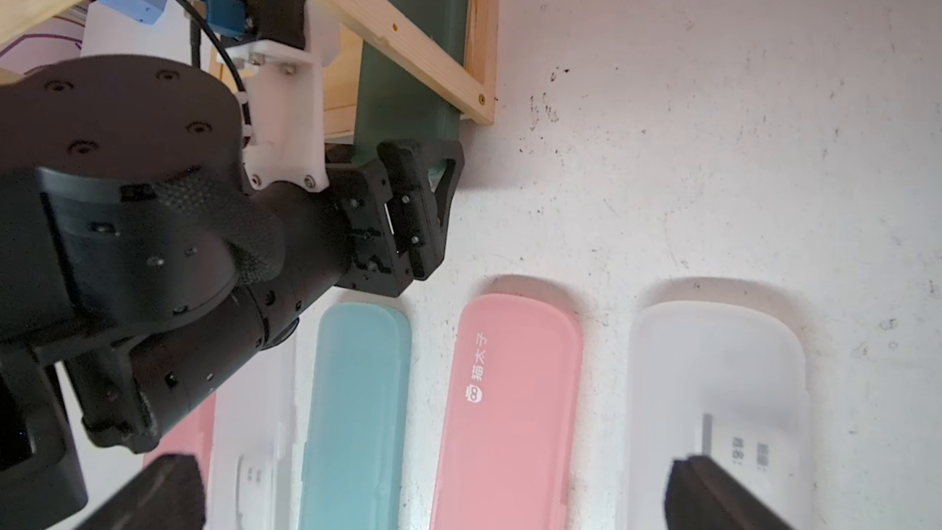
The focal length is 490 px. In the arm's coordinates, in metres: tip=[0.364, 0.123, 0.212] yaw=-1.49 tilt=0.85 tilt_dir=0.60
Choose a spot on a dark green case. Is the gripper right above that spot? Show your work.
Dark green case: at (421, 1)
Going straight down, the gripper lands at: (623, 393)
Gap right in the image ≈ -0.100 m
Gap up in the image ≈ 0.226 m
Image right, in the arm's axes = (cos(yaw), sin(yaw)) = (cos(-1.49), sin(-1.49)) = (0.081, -0.997)
Image up, in the arm's axes = (-sin(yaw), cos(yaw)) = (0.997, 0.081)
Move = gap right × image right + gap up × image up = -0.100 × (0.081, -0.997) + 0.226 × (0.997, 0.081) = (0.217, 0.118) m
New position = tip + move = (0.364, 0.123) + (0.217, 0.118) = (0.581, 0.241) m
Distance to move = √(0.217² + 0.118²) = 0.247 m
Lined up (within 0.02 m)? 0.247 ≥ 0.02, so no
